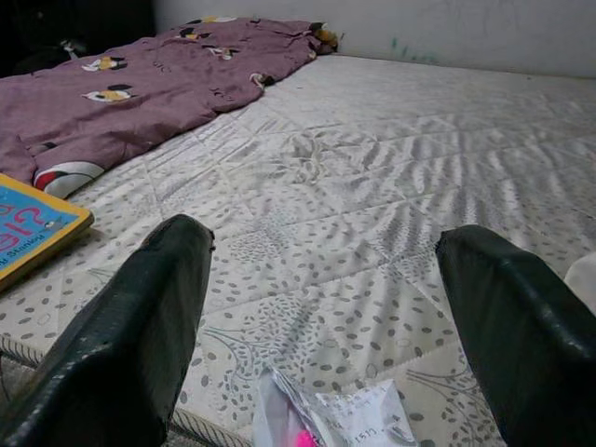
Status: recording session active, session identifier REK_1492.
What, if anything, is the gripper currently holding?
Nothing appears to be held.
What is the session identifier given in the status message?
REK_1492
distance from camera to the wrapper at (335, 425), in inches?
9.4 inches
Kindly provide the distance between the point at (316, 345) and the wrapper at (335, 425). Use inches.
2.4 inches
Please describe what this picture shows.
The picture shows two dark gripper fingers over a pale, patterned quilted surface, with a crumpled whitish wrapper with a bright pink spot at the bottom, a yellow-edged blue book at the left and a mauve printed cloth behind it.
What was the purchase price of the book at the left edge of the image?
The photo cannot show that.
